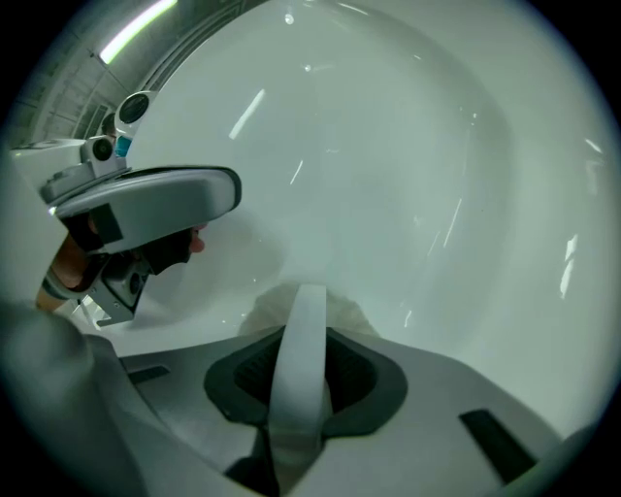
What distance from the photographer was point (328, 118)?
0.443ft
